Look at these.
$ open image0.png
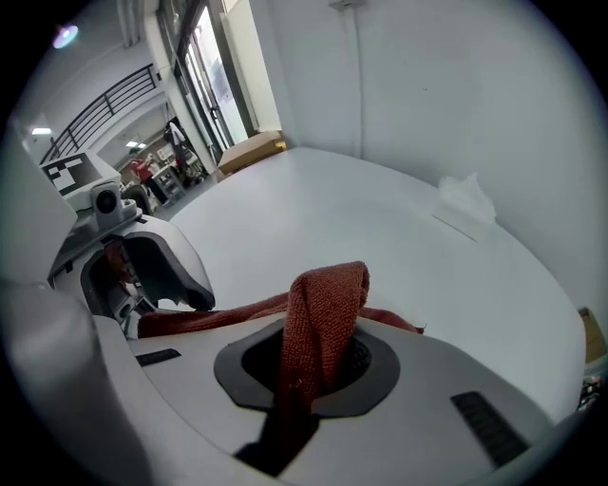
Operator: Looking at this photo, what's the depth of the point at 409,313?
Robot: 13.1 centimetres
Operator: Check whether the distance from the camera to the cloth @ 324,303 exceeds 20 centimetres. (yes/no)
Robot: no
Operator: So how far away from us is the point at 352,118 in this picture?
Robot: 35.7 centimetres
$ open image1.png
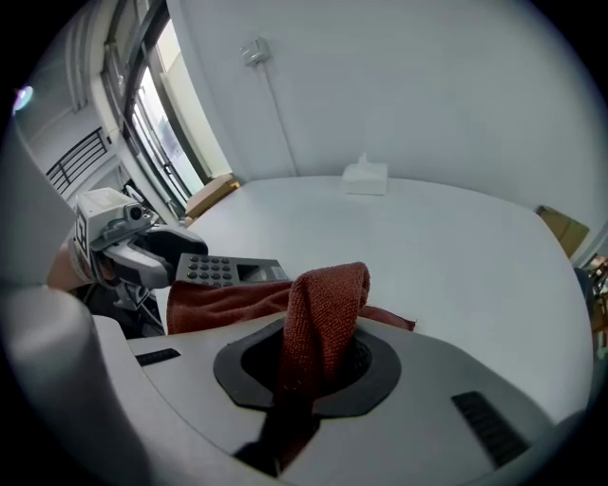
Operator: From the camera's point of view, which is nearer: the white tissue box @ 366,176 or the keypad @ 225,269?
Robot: the keypad
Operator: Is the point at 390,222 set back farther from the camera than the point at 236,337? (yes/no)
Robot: yes
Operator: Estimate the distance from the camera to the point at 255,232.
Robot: 33.7 centimetres
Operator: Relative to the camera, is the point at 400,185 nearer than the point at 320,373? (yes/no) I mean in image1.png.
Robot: no
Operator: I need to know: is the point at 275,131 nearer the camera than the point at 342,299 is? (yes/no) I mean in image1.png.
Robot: no
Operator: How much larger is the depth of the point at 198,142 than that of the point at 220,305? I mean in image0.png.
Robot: 237.9 centimetres
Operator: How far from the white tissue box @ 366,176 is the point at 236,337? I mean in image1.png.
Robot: 34.3 centimetres
